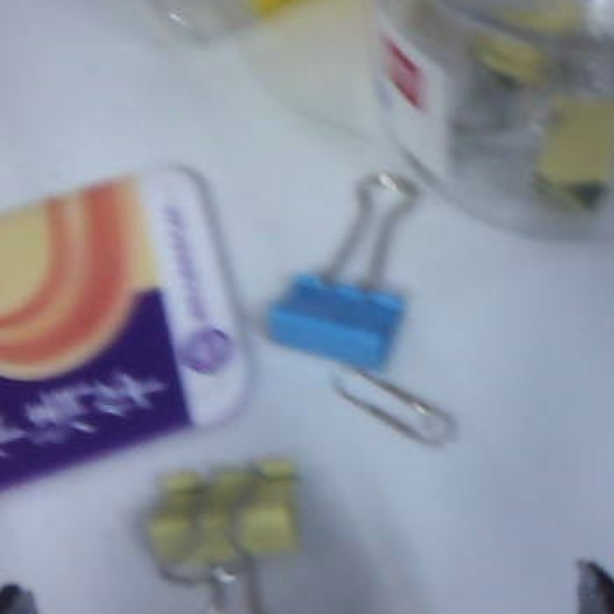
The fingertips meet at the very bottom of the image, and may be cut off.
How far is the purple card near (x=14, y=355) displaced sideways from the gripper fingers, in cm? 7.0 centimetres left.
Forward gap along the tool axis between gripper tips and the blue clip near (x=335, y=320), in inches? Approximately 2.9 inches.
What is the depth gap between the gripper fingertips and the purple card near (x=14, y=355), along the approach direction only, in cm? Approximately 7.6 centimetres.
